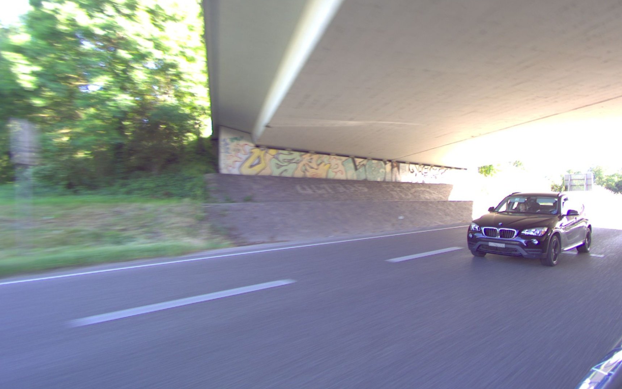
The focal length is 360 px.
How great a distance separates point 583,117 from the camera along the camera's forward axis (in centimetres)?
1871

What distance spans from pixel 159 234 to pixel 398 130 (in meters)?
14.4

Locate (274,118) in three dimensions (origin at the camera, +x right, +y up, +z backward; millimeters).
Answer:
(-1775, 3553, -17528)

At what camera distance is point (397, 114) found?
17191 millimetres

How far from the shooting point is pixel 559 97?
14822 millimetres

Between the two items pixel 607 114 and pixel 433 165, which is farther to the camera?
pixel 433 165

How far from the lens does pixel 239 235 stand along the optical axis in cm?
1343

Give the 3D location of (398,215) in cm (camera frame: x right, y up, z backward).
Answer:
(502, -115, -2061)

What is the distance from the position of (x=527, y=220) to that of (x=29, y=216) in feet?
44.4

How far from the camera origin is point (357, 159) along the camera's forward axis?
30.1 meters

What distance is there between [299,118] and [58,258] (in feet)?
40.0

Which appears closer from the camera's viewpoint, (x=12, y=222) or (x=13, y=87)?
(x=12, y=222)

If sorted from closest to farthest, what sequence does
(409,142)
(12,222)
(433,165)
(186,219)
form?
1. (12,222)
2. (186,219)
3. (409,142)
4. (433,165)

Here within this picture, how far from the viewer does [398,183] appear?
31221 mm

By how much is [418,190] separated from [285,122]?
56.0 feet

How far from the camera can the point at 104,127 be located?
15.4m

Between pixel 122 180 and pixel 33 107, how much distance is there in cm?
506

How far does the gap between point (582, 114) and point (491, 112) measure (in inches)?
200

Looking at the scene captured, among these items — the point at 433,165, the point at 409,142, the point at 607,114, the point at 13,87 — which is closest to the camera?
the point at 13,87

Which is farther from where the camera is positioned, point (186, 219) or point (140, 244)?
point (186, 219)

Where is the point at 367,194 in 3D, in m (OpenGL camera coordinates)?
(4.11, 0.00, -26.41)

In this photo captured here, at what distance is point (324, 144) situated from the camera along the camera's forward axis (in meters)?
25.4

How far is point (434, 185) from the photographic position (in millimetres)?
34445
